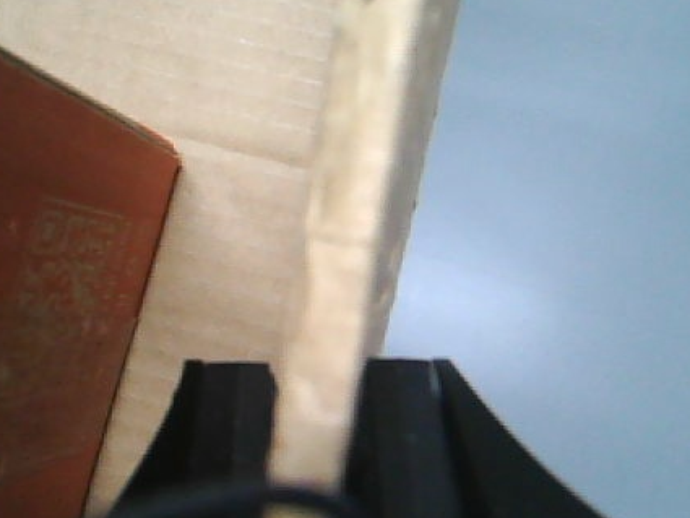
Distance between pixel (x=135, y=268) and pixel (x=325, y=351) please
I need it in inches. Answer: Looks like 6.9 in.
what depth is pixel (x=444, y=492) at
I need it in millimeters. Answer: Roughly 91 mm.
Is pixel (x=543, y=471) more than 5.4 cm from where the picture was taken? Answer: Yes
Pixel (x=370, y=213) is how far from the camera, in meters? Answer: 0.097 m from the camera.
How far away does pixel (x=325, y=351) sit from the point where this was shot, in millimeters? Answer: It's about 97 mm away.
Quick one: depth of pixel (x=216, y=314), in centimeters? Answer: Its depth is about 27.4 cm.
